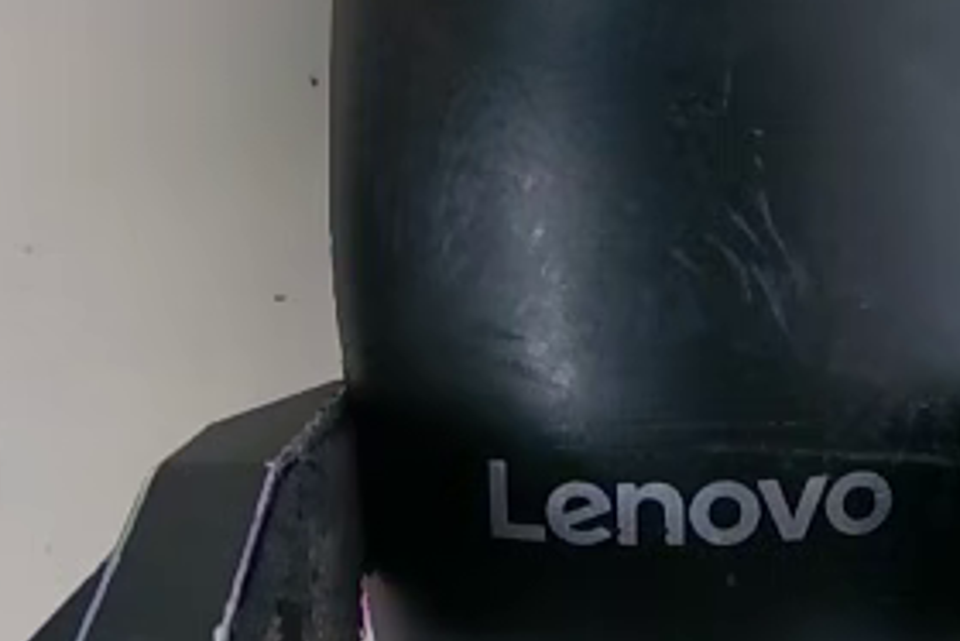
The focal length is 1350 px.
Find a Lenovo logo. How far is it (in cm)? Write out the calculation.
Position in the image: (636, 512)
Opposite edges: (487, 502), (888, 513)
Size in pixels = √((888 - 487)² + (513 - 502)²) = 401 px
Physical size ≈ 2.6 cm
Depth = focal length × physical size / size in pixels = 1350 × 2.6 / 401 = 8.8 cm
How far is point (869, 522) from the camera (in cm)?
8.6
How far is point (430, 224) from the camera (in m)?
0.094
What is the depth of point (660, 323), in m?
0.087
